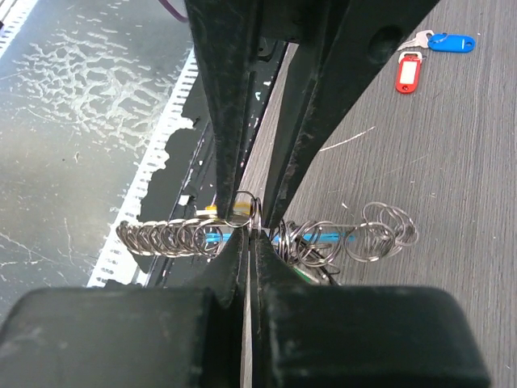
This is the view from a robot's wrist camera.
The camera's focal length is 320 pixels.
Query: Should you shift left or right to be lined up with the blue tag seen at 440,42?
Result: Should be right.
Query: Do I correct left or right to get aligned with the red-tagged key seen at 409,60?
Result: I'd say right.
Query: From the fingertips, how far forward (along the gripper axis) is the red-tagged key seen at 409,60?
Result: Close to 0.272 metres.
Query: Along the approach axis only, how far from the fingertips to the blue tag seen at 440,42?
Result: Around 0.291 metres forward.
